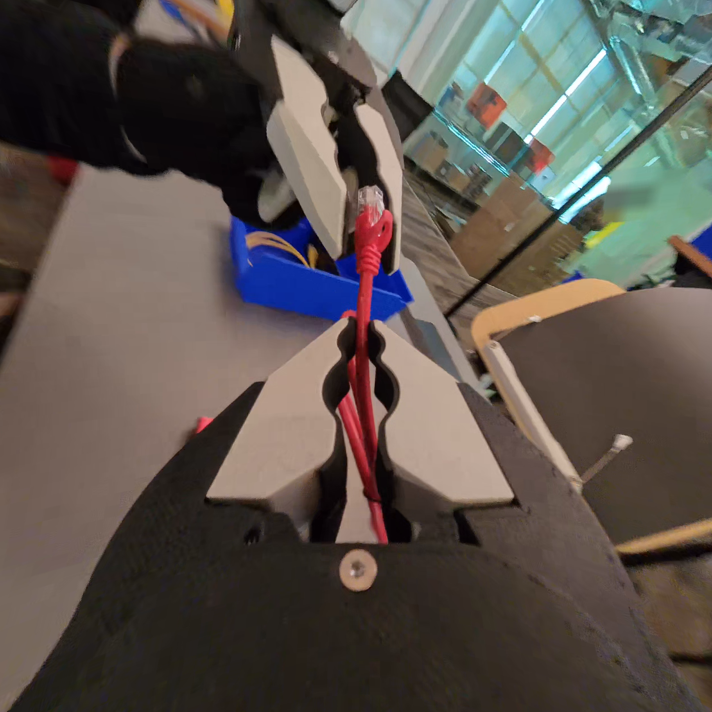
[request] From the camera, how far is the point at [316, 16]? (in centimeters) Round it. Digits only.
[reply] 17
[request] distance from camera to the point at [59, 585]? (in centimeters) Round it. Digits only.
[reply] 23
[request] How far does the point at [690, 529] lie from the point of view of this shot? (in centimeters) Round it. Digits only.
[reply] 32
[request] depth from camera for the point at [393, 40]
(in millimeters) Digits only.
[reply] 4122
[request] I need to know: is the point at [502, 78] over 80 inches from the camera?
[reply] Yep.
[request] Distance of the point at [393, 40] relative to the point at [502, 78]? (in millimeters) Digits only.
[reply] 1651
